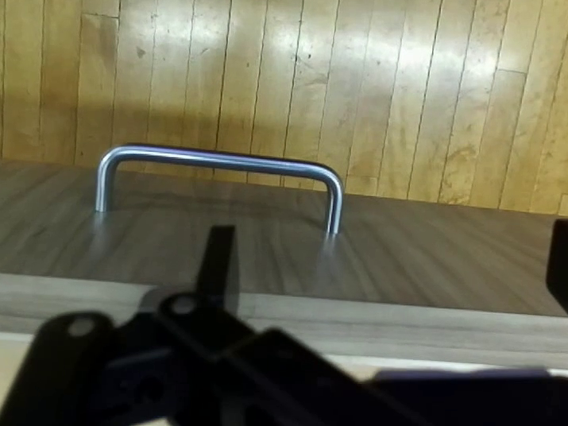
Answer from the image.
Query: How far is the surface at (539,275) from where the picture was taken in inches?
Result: 9.7
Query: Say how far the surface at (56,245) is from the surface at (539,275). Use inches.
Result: 7.5
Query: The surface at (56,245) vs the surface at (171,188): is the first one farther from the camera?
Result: no
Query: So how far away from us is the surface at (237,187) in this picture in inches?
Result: 12.6
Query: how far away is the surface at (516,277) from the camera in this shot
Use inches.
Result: 9.4
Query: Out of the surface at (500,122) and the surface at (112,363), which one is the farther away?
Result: surface at (500,122)
